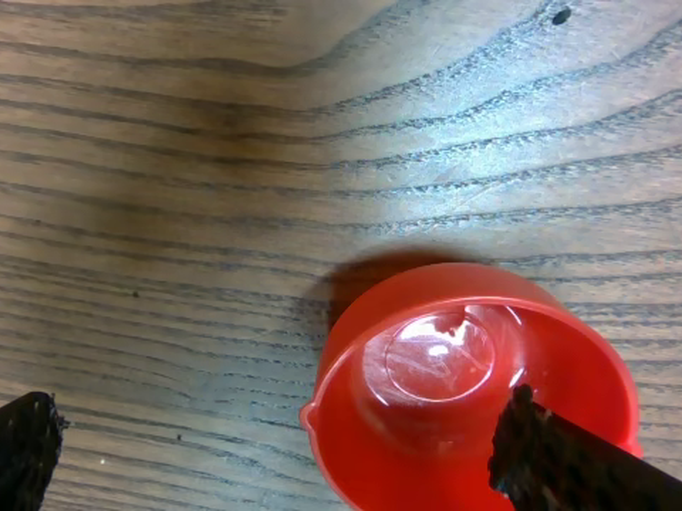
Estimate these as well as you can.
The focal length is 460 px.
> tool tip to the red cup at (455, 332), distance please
52 millimeters
